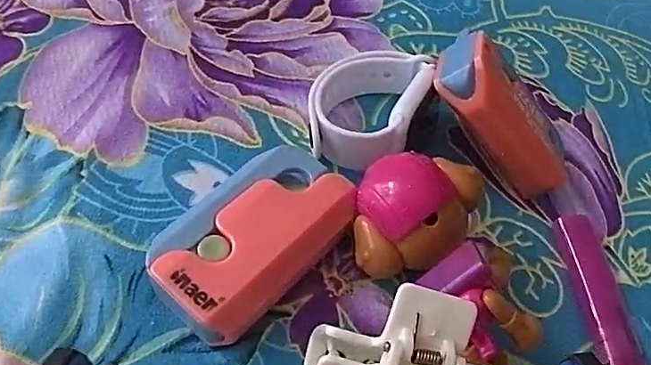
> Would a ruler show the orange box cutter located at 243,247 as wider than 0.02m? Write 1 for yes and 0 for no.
1
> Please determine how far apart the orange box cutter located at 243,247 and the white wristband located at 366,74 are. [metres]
approximately 0.102m
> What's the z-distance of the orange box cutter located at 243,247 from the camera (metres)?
approximately 0.167m
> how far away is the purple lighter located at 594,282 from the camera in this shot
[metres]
approximately 0.196m
